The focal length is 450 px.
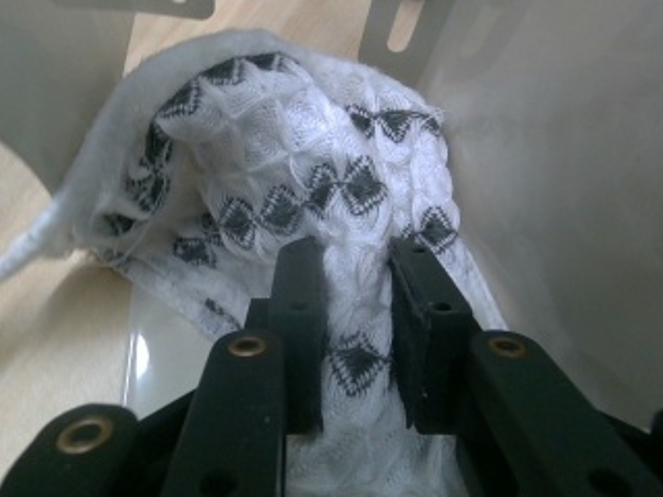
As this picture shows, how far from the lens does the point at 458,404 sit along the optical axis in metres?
0.08

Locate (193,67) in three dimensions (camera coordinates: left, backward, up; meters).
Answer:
(0.029, -0.093, 0.038)

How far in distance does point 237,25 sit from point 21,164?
0.305 feet

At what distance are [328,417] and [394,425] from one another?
0.01 metres

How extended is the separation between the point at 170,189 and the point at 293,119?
31mm

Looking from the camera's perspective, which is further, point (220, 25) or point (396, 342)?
point (220, 25)

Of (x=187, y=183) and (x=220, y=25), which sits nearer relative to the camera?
(x=187, y=183)

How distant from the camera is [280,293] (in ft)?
0.26

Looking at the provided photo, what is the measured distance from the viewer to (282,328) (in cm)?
7.4

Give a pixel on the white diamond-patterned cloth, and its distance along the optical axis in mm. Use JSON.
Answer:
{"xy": [305, 195], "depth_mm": 97}

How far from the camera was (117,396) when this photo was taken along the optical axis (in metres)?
0.10

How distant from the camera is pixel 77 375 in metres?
0.10

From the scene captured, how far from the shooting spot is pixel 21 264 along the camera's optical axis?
0.11 meters

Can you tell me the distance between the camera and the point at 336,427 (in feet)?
0.27

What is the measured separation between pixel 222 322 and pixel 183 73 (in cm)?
5.3

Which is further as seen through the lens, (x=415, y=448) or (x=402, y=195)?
(x=402, y=195)

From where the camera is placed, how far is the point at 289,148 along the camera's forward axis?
0.314ft

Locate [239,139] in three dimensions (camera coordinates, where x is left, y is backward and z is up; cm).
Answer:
(2.0, -9.5, 2.3)
